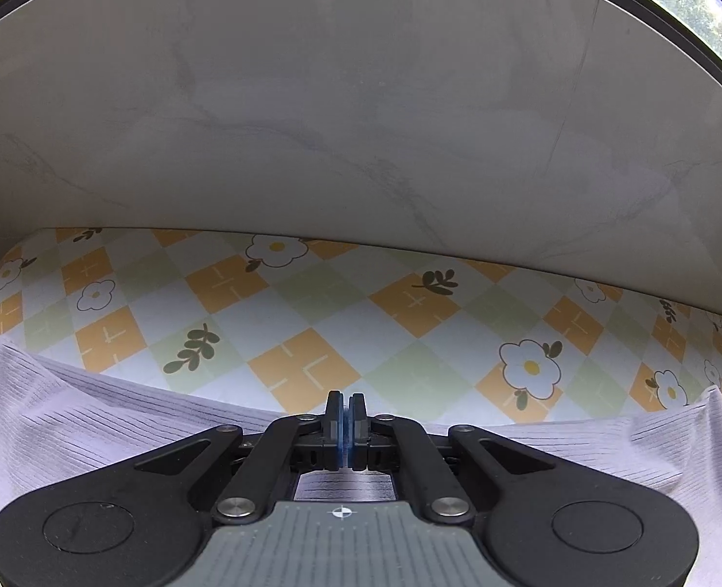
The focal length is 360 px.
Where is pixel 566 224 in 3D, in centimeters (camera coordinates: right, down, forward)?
(19.2, -6.6, 30.0)

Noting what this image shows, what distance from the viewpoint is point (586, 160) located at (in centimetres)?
25.1

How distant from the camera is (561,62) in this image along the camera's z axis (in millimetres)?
204

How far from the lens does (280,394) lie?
221 mm

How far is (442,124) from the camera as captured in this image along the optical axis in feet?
0.848

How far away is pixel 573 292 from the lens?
0.315 metres

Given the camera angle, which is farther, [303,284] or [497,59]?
[303,284]

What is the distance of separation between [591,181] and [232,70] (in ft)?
0.999

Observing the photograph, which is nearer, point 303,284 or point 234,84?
point 234,84

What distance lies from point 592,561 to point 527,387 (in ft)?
0.713

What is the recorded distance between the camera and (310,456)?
9.4 cm

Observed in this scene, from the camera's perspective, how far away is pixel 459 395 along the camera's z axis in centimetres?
23.1

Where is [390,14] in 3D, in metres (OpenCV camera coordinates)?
(0.022, -0.189, 0.194)

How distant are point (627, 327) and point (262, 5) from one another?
1.364 ft

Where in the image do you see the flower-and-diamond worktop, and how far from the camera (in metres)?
(301, 367), 0.237 metres

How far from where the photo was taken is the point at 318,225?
0.327m

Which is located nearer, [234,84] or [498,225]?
[234,84]

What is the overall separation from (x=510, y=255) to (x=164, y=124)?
0.334 meters
